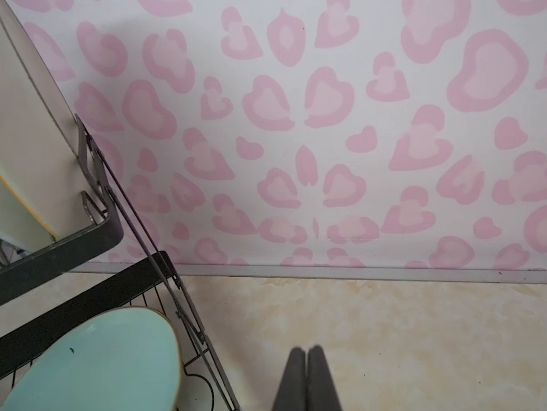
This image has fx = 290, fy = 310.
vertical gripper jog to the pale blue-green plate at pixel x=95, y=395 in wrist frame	23.9 cm down
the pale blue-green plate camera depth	32.2 cm
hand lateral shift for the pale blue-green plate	22.7 cm to the left
